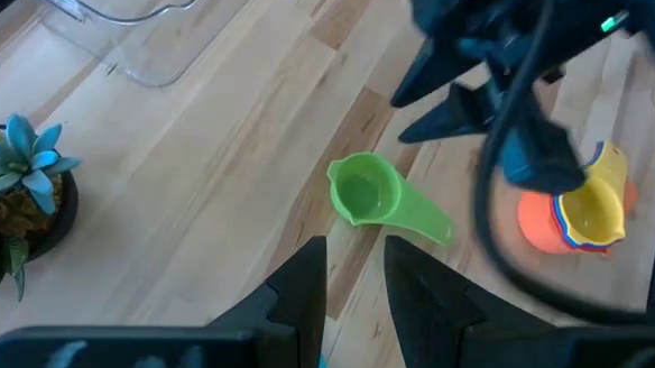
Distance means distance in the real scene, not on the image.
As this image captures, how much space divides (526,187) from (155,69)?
0.34 metres

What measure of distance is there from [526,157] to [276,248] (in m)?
0.23

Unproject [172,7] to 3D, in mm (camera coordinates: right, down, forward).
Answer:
(-160, -181, 373)

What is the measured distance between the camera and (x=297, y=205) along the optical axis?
348mm

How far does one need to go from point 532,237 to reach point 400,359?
0.621 feet

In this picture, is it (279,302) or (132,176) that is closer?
(279,302)

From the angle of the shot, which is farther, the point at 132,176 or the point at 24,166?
the point at 132,176

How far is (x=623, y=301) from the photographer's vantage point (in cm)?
40.4

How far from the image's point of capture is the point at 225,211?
330 mm

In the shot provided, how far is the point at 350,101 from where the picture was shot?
39.4cm

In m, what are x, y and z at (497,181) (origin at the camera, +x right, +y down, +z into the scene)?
(0.191, -0.003, 0.409)

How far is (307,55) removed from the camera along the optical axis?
39.7cm

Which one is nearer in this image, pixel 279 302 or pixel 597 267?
pixel 279 302

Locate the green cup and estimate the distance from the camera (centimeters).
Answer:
[383,201], 35.4 centimeters

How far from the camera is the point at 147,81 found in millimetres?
346

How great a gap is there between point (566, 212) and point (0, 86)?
52.4cm

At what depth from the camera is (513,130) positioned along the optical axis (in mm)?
174

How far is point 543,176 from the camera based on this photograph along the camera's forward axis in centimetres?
16.8
